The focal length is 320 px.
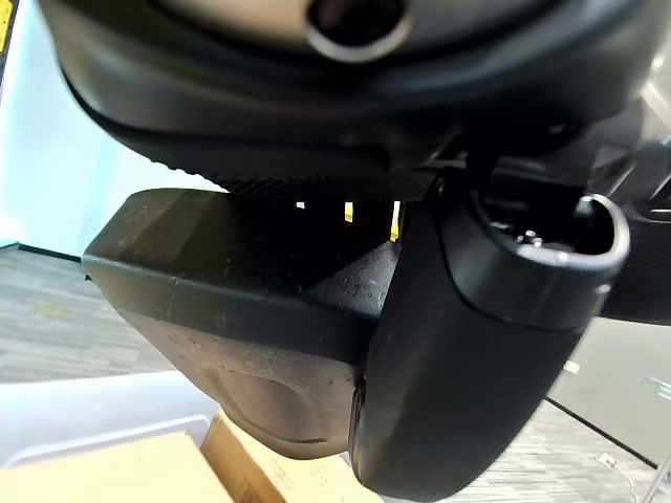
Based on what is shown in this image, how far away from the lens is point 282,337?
0.09 meters

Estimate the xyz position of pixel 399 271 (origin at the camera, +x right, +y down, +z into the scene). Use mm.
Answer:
(11, 2, 71)

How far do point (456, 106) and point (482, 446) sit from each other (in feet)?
0.26

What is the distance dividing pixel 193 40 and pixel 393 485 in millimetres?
120

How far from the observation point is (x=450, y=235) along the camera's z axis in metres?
0.06

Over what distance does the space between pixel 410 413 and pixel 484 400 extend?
18mm

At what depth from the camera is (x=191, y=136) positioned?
6.0 centimetres

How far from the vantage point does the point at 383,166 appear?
60mm

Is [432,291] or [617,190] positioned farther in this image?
[617,190]

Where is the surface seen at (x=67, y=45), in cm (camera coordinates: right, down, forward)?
(-4.5, -3.5, 5.0)

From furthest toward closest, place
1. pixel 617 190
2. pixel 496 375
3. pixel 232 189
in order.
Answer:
pixel 617 190 → pixel 232 189 → pixel 496 375

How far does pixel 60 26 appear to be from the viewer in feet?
0.16

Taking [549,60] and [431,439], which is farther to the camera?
[431,439]

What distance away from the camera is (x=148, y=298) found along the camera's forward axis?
0.297ft

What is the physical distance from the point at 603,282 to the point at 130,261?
11.0 cm

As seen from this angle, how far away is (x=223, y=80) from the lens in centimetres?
5.0

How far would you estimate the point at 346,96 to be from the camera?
0.163 ft

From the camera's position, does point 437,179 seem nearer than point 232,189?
Yes

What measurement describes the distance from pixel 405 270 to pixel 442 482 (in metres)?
0.07

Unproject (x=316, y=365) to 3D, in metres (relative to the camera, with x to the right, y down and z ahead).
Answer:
(-0.010, 0.029, 0.091)

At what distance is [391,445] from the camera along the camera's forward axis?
3.43 inches

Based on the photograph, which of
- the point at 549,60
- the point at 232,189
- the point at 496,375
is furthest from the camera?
the point at 232,189
